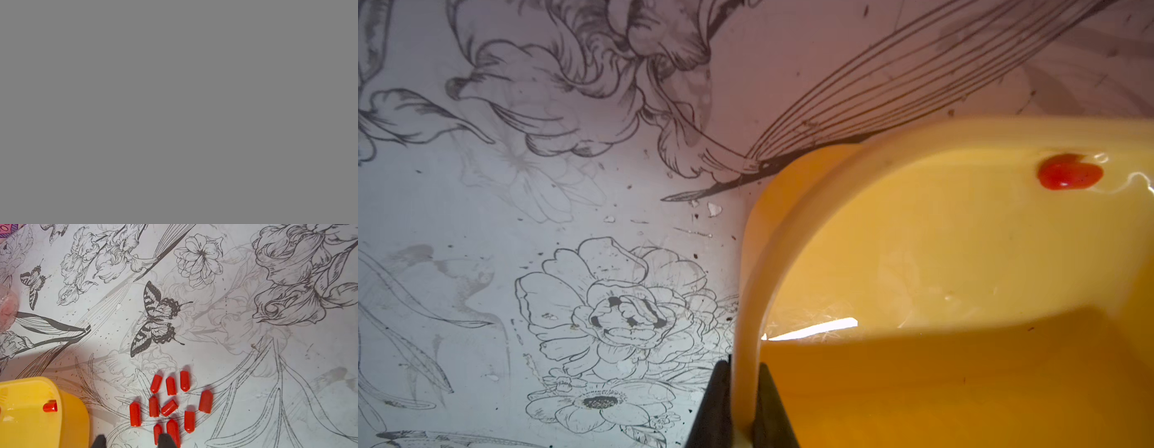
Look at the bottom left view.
Query: How far does the camera sit from the screw protection sleeves at (x=170, y=406)?
Result: ~8.5 inches.
Query: How far does the camera sit from pixel (x=101, y=287)?
Result: ~11.2 inches.
Query: what depth is pixel (x=281, y=315) at
Result: ~8.5 inches.
Query: am i right that pixel (x=52, y=254) is further from camera than pixel (x=226, y=365)
(Y/N)
Result: Y.
Query: What's the range from the camera to pixel (x=177, y=407)?
Result: ~8.7 inches.
